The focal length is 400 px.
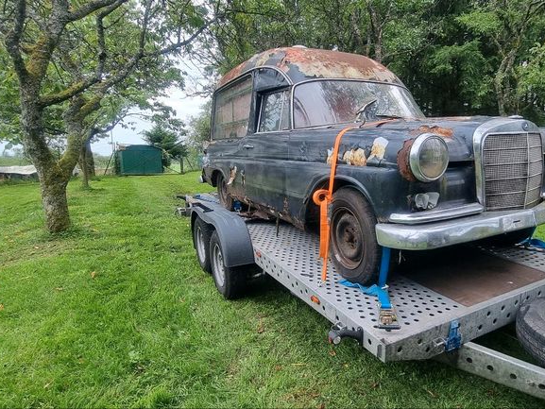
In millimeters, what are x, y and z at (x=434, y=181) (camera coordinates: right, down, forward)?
(1039, -145, 2423)

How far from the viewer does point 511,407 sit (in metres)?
2.17

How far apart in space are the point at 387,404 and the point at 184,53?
27.3ft

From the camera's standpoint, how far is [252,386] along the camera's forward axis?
8.81 ft

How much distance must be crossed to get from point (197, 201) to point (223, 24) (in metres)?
5.16

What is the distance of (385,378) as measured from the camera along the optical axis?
8.47 ft

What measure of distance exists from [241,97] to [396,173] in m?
3.27

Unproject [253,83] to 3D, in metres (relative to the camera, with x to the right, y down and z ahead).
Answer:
(-0.19, -1.41, 4.72)

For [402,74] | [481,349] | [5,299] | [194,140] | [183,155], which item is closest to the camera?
[481,349]

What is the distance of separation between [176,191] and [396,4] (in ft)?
30.9

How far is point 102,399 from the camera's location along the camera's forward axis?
9.02 feet

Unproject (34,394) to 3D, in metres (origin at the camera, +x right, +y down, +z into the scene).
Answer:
(-1.49, 1.22, 2.84)

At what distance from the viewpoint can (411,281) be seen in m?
2.85

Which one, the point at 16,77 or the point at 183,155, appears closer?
the point at 16,77

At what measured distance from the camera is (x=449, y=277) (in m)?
2.87

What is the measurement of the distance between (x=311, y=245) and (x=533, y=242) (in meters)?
2.15

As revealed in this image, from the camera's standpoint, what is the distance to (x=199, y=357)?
311cm

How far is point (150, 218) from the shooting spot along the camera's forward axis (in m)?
9.01

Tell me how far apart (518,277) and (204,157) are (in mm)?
5196

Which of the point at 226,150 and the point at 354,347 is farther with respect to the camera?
the point at 226,150

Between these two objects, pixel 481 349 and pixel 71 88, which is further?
pixel 71 88

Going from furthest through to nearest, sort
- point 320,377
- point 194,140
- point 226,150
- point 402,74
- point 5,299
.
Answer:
point 194,140, point 402,74, point 226,150, point 5,299, point 320,377

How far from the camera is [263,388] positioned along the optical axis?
2649 millimetres
